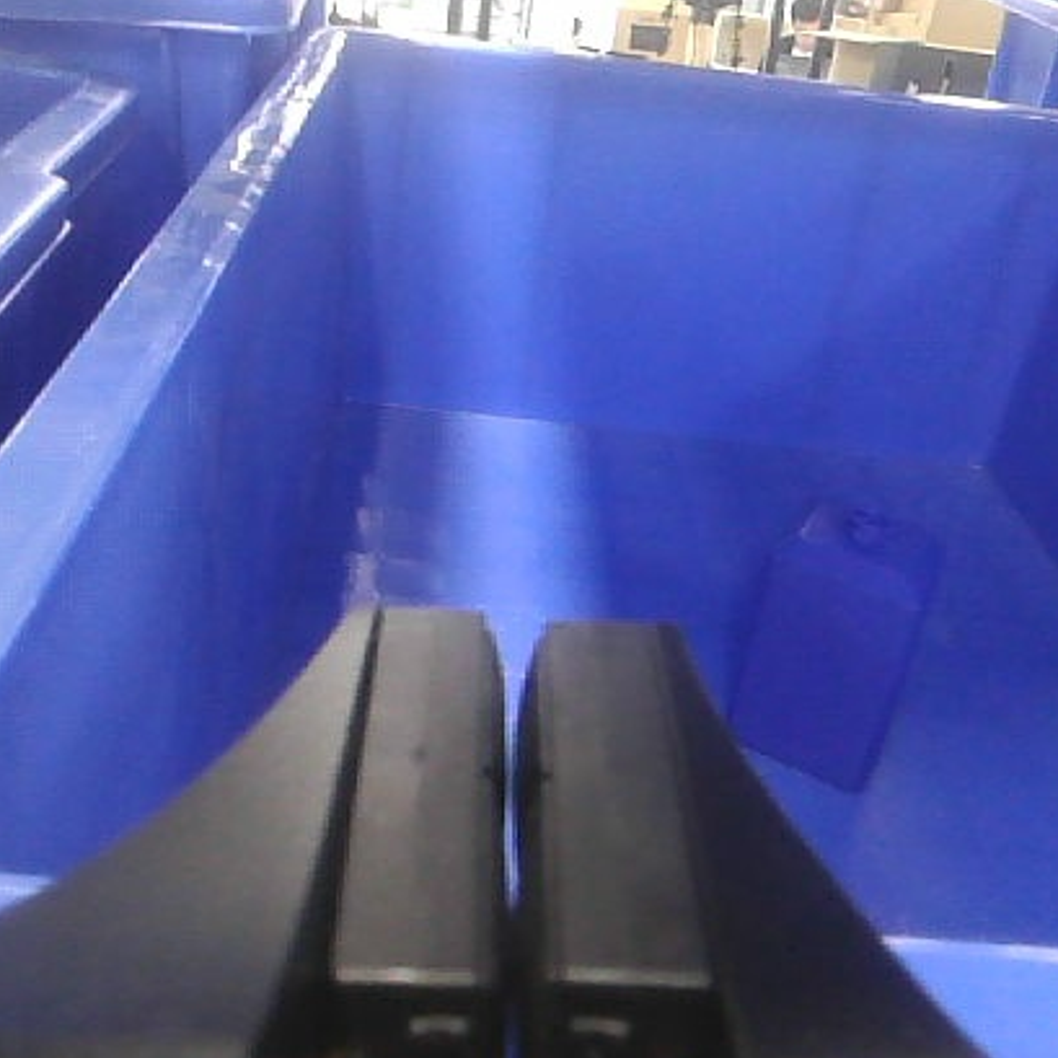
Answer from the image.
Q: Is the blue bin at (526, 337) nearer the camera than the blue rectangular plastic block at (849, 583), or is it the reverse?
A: The blue rectangular plastic block.
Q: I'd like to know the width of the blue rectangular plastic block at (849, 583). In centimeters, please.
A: Close to 4.3 centimeters.
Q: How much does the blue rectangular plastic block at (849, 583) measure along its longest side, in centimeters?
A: Around 8.3 centimeters, longest side.
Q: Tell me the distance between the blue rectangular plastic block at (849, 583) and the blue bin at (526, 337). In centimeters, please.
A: Around 24.3 centimeters.
